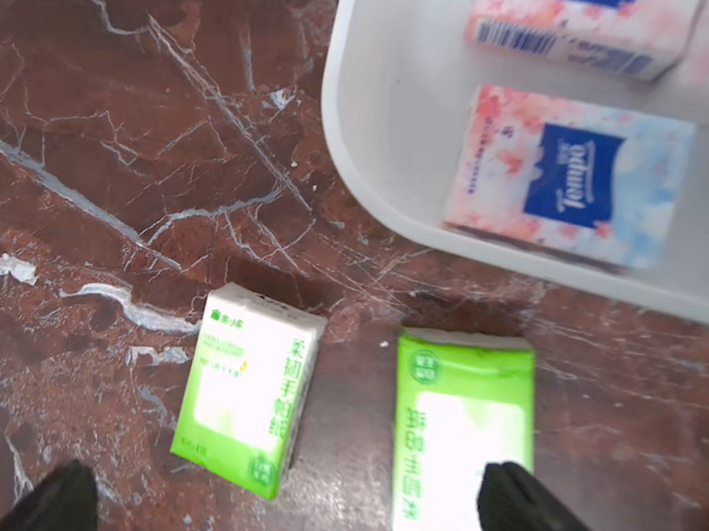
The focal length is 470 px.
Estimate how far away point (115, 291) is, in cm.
25.6
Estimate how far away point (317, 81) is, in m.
0.234
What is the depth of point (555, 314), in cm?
19.9
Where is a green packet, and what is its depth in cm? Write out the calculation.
Location: (465, 375)
Edge pixels: (395, 439), (532, 445)
Size in pixels = sqrt((532 - 395)^2 + (445 - 439)^2) = 137 px
Real size ≈ 5.0 cm
Distance = focal length * real size / size in pixels = 470 * 5.0 / 137 = 17.2 cm
